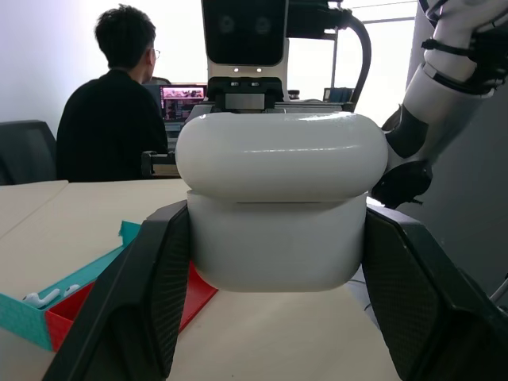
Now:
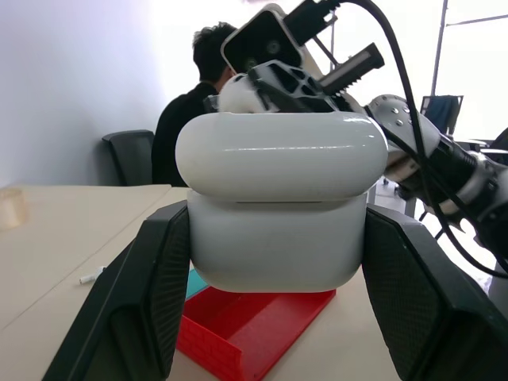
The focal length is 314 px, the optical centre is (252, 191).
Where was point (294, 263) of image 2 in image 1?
moved
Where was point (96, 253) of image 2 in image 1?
out of view
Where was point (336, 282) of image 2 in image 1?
on the gripper
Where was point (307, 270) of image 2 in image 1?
moved
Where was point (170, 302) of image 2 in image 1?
on the gripper
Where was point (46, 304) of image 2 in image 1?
out of view
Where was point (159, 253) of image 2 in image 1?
on the gripper
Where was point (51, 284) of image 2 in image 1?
out of view
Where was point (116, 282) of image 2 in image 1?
on the gripper
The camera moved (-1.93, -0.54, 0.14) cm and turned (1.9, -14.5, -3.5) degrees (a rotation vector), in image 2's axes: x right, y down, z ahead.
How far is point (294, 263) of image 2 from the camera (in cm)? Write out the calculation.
In image 1: it moved, so can't triangulate
Estimated depth: about 8.7 cm
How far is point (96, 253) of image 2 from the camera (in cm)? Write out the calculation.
In image 1: out of view, so can't triangulate
Estimated depth: about 48.8 cm
